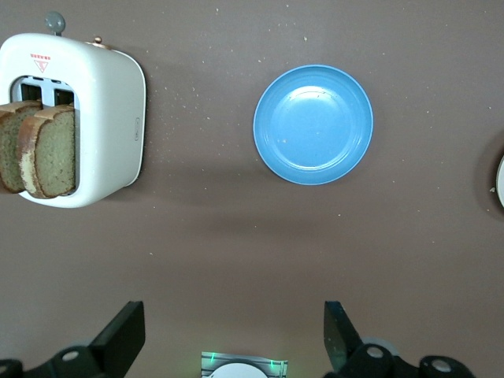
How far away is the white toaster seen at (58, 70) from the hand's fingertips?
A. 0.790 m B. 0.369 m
B
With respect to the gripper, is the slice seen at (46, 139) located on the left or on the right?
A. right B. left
B
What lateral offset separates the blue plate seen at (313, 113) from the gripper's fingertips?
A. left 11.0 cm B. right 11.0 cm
B
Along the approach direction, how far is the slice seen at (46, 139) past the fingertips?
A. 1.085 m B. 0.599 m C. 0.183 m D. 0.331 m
C
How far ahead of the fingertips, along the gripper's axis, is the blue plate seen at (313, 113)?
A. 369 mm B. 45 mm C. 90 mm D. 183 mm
A
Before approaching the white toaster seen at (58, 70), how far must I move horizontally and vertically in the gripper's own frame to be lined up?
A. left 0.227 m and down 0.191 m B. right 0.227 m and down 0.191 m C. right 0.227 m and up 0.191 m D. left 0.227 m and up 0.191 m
D
